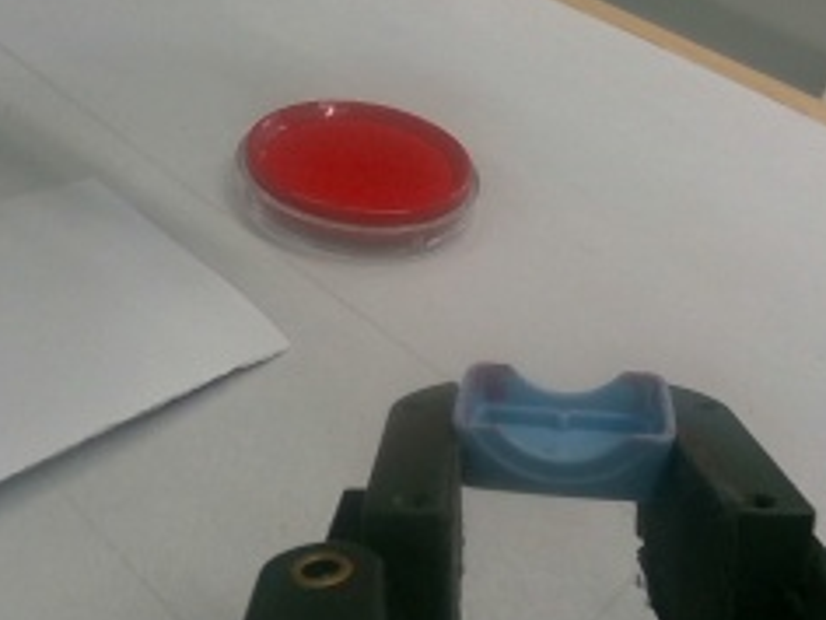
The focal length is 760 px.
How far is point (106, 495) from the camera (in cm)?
16.2
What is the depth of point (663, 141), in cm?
33.9
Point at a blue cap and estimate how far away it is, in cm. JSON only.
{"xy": [561, 429], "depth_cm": 8.1}
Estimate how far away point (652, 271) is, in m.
0.264
